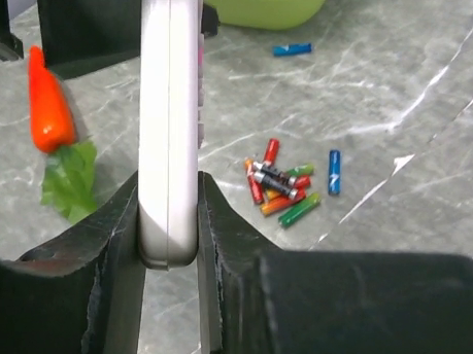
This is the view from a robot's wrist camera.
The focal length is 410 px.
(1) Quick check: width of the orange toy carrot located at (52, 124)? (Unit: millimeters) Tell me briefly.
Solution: The orange toy carrot located at (52, 124) is approximately 38 mm in width.
